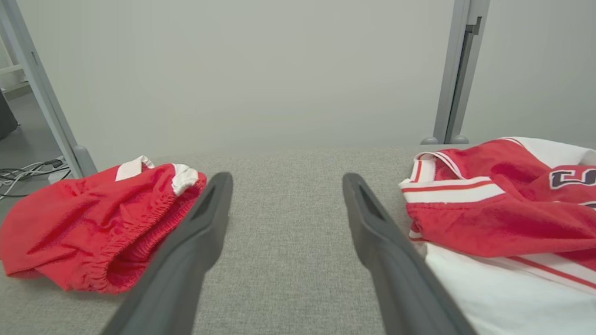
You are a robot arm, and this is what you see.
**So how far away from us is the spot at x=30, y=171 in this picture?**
120.5 cm

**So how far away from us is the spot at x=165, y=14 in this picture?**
61.2 cm

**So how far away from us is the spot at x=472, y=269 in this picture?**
18.2 cm

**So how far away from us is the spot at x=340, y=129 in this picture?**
70.9 cm

